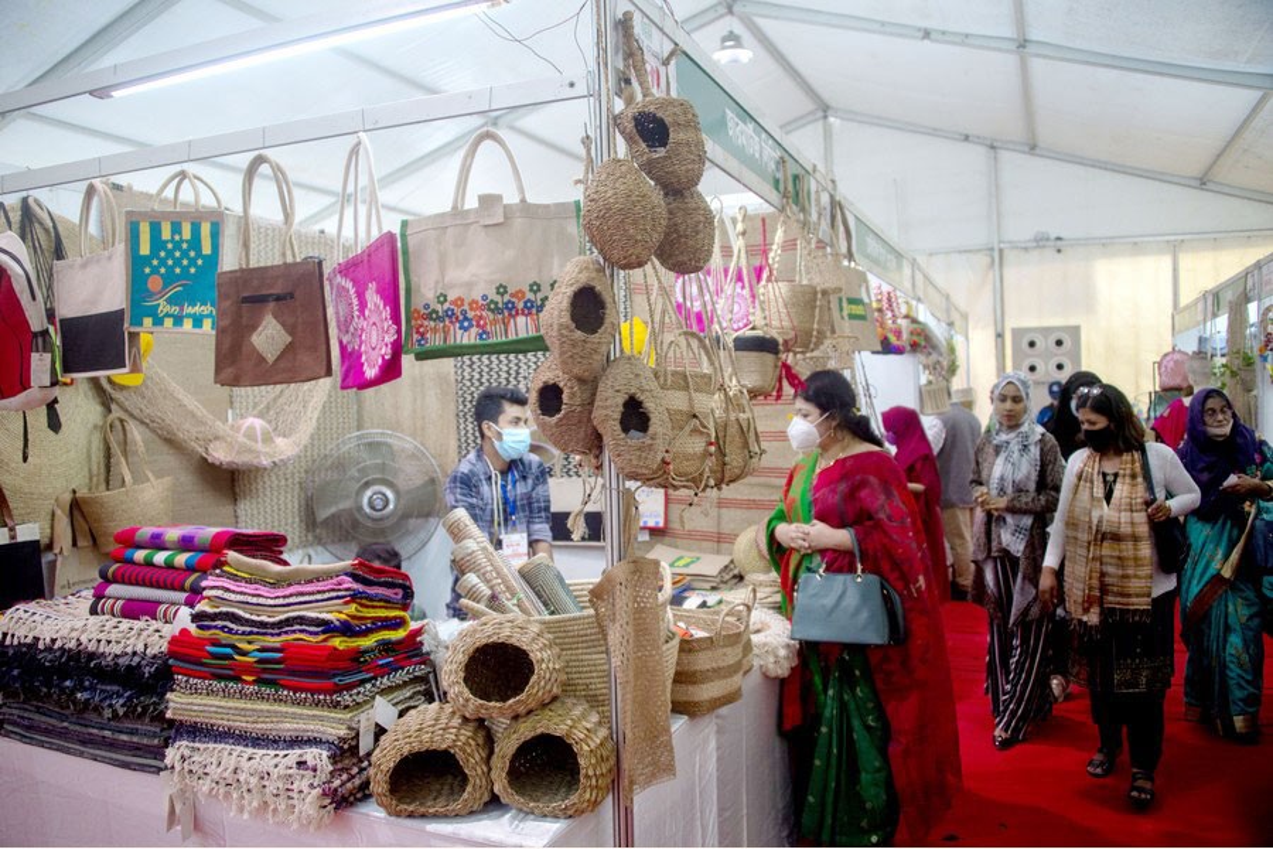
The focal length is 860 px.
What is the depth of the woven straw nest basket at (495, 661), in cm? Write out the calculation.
Edge pixels: (440, 673), (565, 673)
Actual size ≈ 23.2 cm
Size in the image = 565 - 440 = 125 px
Depth = focal length · actual size / size in the image = 860 · 23.2 / 125 = 159.6 cm
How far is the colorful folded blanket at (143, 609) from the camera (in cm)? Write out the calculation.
Edge pixels: (90, 605), (178, 614)
Actual size ≈ 22.4 cm
Size in the image = √((178 - 90)² + (614 - 605)²) = 88 px
Depth = focal length · actual size / size in the image = 860 · 22.4 / 88 = 218.9 cm
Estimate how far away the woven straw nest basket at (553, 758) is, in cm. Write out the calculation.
Edge pixels: (490, 759), (615, 759)
Actual size ≈ 22.7 cm
Size in the image = 615 - 490 = 125 px
Depth = focal length · actual size / size in the image = 860 · 22.7 / 125 = 156.2 cm
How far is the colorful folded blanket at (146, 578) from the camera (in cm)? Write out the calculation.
Edge pixels: (99, 570), (202, 583)
Actual size ≈ 26.3 cm
Size in the image = √((202 - 99)² + (583 - 570)²) = 104 px
Depth = focal length · actual size / size in the image = 860 · 26.3 / 104 = 217.5 cm
